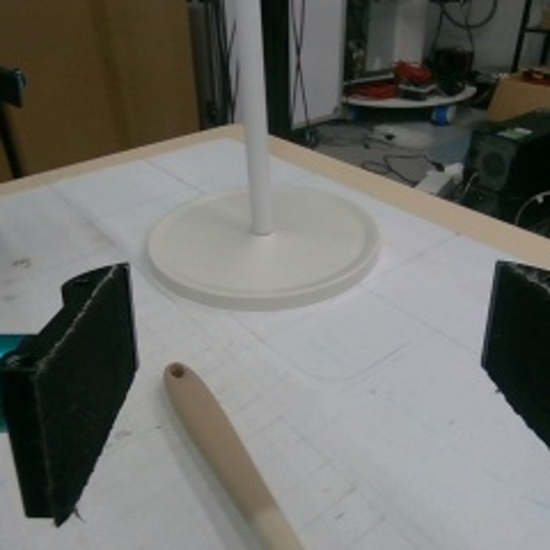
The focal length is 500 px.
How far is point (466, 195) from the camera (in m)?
1.709
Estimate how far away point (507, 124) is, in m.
1.625
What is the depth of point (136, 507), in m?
0.246
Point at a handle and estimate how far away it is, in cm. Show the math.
Position in the image: (225, 452)
Edge pixels: (214, 471), (247, 449)
Size in the image = sqrt((247 - 214)**2 + (471 - 449)**2) = 40 px
Real size ~ 1.9 cm
Distance from the camera = focal length * real size / size in the image = 500 * 1.9 / 40 = 23.8 cm
